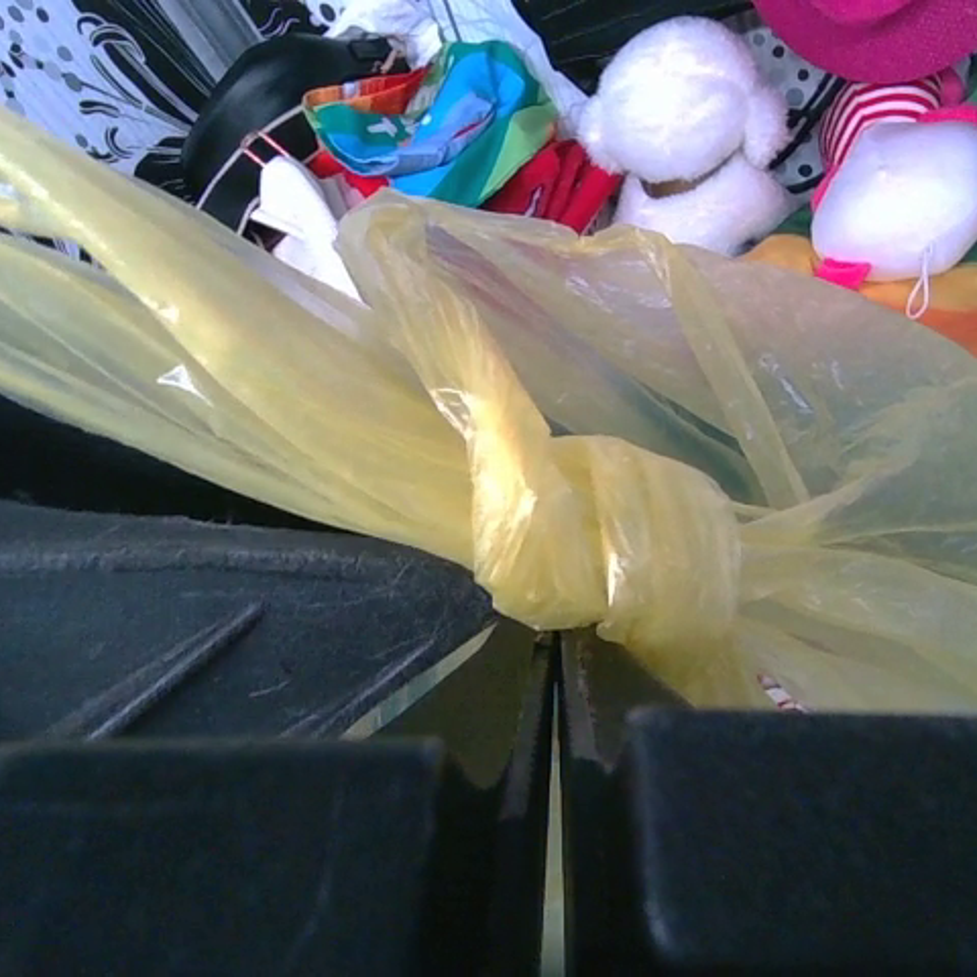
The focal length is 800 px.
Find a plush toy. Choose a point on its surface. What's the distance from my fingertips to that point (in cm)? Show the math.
Where the fingertips would meet: at (552, 597), depth ≈ 14.9 cm
Plush toy: at (682, 117), depth ≈ 54.0 cm
Forward = object depth − fingertip depth = 54.0 − 14.9 = 39.1 cm
Right of the fingertips ≈ 8.9 cm
Down from the fingertips ≈ -28.1 cm
Straight-line distance = √(forward² + right² + down²) = √(39.1² + 8.9² + (-28.1)²) = 49.0 cm
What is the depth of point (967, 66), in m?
0.580
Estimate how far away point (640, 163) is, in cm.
58.2
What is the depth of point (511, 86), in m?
0.681
